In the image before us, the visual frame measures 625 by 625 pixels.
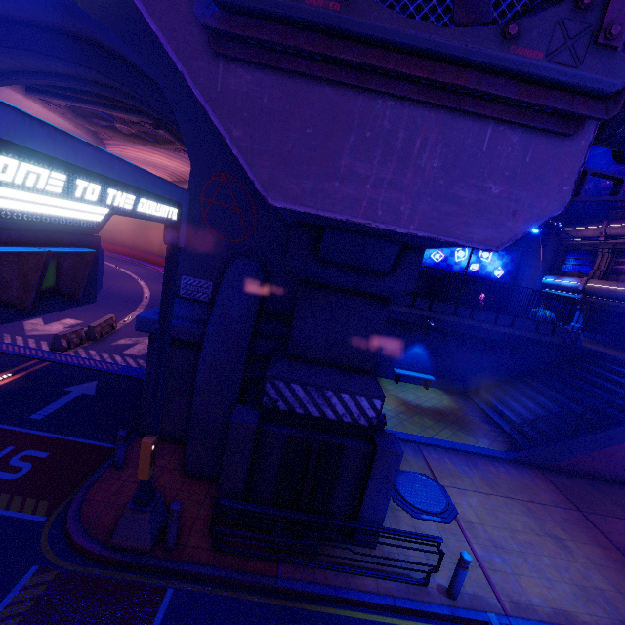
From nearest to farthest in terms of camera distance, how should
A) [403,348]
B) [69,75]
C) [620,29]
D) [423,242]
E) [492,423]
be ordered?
[620,29] < [423,242] < [69,75] < [492,423] < [403,348]

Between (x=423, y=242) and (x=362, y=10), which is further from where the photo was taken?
(x=423, y=242)

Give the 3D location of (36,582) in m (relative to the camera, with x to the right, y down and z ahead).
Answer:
(-5.07, 4.96, 5.74)

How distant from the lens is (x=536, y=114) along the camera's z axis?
3.58 m

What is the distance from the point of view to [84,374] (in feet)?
42.7

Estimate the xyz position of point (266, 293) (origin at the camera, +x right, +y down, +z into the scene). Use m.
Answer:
(-1.39, -0.57, 9.39)

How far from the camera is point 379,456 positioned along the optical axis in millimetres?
7113

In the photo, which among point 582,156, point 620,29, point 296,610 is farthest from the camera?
point 296,610

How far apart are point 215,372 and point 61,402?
706 cm

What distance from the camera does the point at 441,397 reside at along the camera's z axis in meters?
17.8

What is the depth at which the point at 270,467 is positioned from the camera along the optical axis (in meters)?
7.35

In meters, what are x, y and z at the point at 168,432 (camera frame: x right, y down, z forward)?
(-4.52, 3.76, 9.81)

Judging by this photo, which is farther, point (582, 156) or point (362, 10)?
point (582, 156)

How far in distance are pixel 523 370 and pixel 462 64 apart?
2031 centimetres

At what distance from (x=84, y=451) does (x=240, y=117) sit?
32.7ft

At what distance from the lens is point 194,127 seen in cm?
852

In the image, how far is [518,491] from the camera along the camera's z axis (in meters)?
11.0

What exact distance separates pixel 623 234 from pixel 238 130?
1236 inches

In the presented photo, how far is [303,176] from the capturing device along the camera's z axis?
4012 millimetres

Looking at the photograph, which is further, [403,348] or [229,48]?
[403,348]

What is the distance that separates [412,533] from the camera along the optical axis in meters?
6.71

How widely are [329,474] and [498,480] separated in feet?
26.0

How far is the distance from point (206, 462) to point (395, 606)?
17.8 feet
